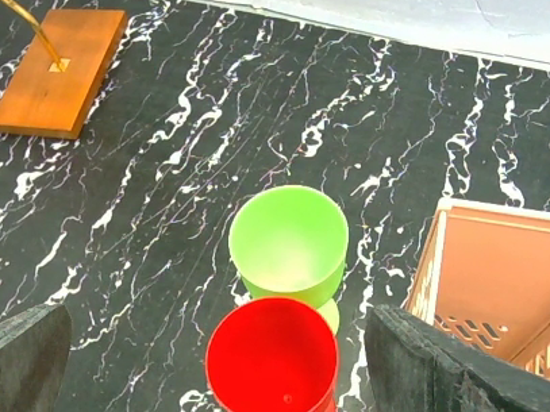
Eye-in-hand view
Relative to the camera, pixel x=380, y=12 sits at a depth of 692mm.
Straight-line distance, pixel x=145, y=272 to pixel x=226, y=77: 277mm.
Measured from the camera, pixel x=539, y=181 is 561mm away.
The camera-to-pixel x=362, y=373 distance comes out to 473mm.
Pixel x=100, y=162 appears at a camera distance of 633mm.
